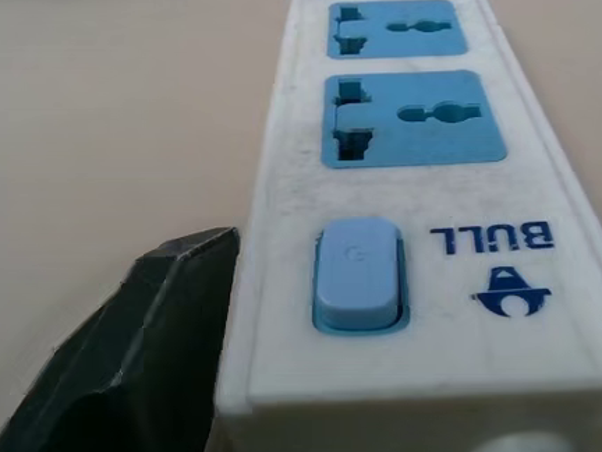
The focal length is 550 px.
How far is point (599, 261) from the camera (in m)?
0.073
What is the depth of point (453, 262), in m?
0.074
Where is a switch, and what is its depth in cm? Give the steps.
Location: (358, 269)
Endpoints: (317, 274), (399, 274)
Size in pixels = 399 − 317 = 82 px
True size ≈ 1.0 cm
Depth = focal length × true size ÷ size in pixels = 550 × 1.0 ÷ 82 = 6.7 cm
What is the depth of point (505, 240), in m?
0.076
